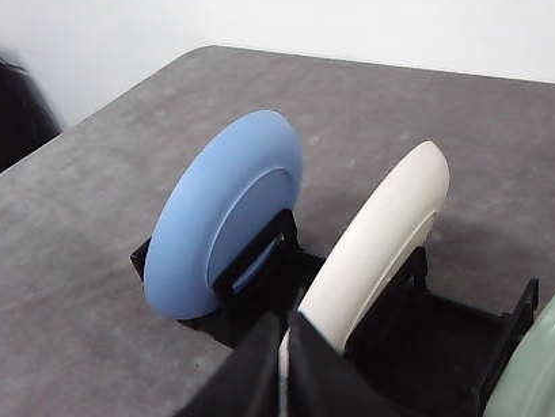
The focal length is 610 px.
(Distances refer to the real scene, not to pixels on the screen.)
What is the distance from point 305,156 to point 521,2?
0.310m

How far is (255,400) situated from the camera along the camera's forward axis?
0.094 meters

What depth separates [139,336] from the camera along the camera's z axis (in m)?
0.598

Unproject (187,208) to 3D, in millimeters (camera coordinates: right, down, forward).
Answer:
(-65, 0, 444)

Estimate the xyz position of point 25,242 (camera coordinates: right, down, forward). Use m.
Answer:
(-0.317, 0.042, 0.778)

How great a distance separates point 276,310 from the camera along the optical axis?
56.2 cm

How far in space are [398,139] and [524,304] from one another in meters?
0.354

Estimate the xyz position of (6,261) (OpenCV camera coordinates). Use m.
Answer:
(-0.331, 0.064, 0.756)

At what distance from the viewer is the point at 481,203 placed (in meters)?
0.616

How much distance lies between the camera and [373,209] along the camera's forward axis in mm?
357

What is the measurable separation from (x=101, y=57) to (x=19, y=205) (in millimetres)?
671

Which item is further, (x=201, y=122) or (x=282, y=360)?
(x=201, y=122)

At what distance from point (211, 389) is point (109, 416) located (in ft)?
1.566

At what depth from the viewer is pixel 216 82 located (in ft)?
3.300

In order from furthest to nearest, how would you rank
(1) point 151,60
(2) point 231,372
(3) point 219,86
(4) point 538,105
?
(1) point 151,60 → (3) point 219,86 → (4) point 538,105 → (2) point 231,372

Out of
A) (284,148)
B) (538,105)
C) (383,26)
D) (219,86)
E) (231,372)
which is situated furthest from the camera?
(219,86)

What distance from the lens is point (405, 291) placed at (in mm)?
492

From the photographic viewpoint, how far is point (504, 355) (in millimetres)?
421

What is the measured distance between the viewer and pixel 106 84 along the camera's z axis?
1494mm

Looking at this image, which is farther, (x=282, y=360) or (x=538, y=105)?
(x=538, y=105)

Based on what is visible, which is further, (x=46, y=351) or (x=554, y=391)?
(x=46, y=351)

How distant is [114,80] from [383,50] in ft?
2.596

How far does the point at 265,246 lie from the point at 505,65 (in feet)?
1.418
